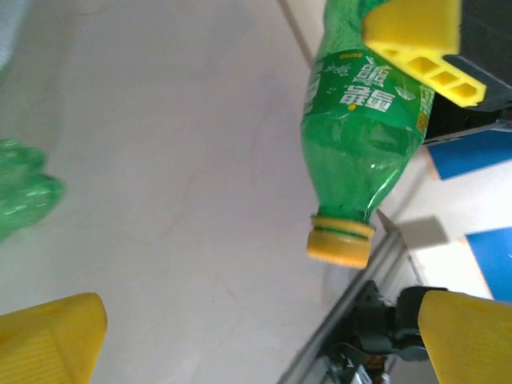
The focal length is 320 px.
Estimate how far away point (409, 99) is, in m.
0.145
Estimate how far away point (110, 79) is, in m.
0.336
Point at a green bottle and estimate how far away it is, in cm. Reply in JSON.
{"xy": [366, 112], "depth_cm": 14.1}
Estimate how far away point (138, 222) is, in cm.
31.0
